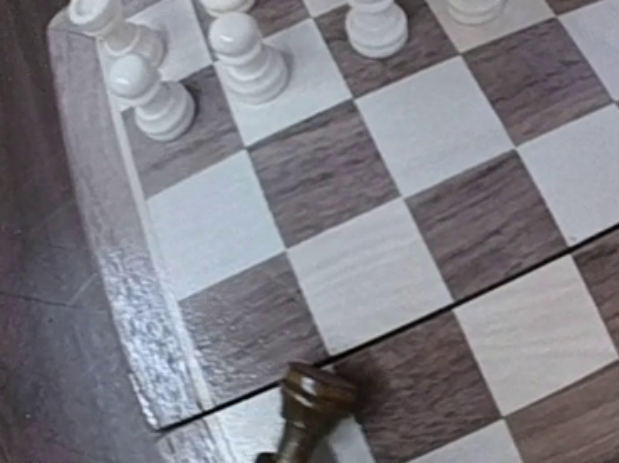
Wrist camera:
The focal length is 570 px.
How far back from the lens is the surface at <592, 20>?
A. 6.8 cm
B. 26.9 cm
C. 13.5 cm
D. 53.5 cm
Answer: C
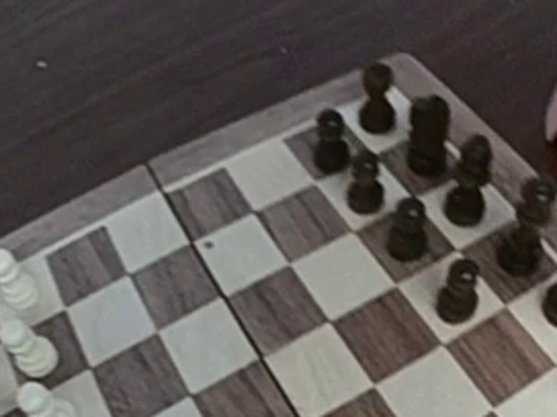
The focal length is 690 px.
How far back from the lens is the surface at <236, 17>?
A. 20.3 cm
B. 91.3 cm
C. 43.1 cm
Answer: C
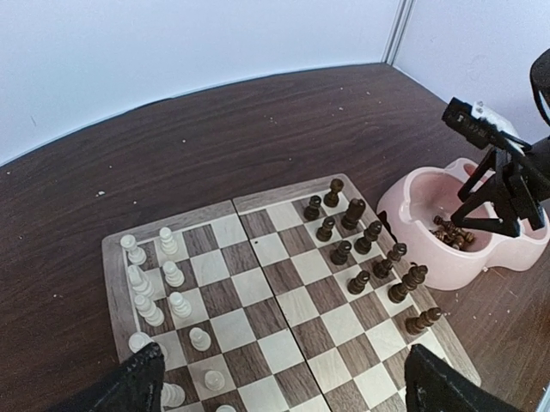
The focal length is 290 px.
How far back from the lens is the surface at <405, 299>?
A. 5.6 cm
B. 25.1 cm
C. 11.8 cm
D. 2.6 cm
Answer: B
